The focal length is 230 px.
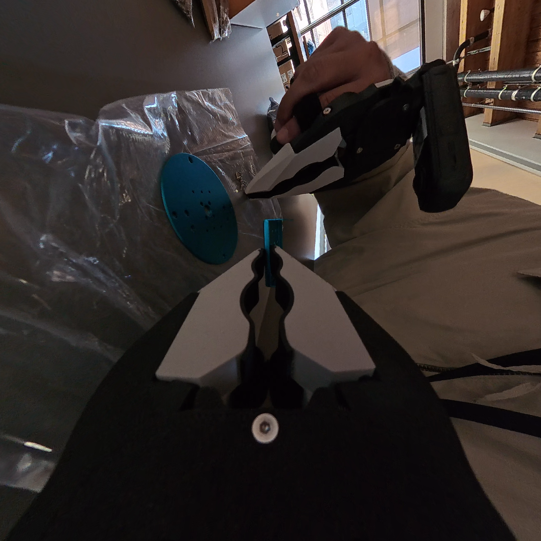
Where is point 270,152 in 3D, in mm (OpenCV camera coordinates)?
(0, -186, 357)

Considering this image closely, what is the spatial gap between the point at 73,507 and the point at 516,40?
545.0 cm

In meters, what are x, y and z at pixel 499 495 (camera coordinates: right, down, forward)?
(0.177, 0.174, 0.176)

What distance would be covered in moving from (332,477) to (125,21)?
0.738ft

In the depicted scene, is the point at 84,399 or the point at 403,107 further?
the point at 403,107

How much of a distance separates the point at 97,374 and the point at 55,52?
129mm

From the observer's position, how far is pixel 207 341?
74mm

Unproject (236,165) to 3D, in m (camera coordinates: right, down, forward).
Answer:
(-0.034, -0.107, 0.232)

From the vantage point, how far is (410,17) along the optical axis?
171.15 inches

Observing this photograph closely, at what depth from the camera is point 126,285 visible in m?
0.10

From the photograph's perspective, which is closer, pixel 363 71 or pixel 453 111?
pixel 453 111

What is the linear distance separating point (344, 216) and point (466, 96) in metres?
5.15

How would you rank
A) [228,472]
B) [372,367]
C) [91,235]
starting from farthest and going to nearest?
1. [91,235]
2. [372,367]
3. [228,472]

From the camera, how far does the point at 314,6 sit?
4.49 m

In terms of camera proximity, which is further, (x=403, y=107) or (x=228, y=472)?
(x=403, y=107)

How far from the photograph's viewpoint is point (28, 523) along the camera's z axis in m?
0.04

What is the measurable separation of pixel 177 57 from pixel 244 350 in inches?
8.80

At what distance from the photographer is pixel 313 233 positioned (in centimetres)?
54.2

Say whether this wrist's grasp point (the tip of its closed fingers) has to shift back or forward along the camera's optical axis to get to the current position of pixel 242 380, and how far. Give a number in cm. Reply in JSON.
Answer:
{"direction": "back", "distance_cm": 8.0}

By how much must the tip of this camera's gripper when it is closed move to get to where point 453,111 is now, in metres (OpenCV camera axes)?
(0.132, -0.101, 0.012)

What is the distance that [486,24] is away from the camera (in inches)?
140.69

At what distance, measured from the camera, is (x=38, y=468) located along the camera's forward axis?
0.212 ft

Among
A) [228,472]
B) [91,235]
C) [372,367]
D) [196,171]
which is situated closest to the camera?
[228,472]

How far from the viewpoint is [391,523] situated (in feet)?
0.12

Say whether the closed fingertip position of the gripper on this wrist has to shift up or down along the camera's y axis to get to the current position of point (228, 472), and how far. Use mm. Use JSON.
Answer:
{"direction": "down", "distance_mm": 53}

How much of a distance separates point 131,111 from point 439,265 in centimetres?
34.3

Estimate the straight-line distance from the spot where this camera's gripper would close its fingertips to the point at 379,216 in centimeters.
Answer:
25.8
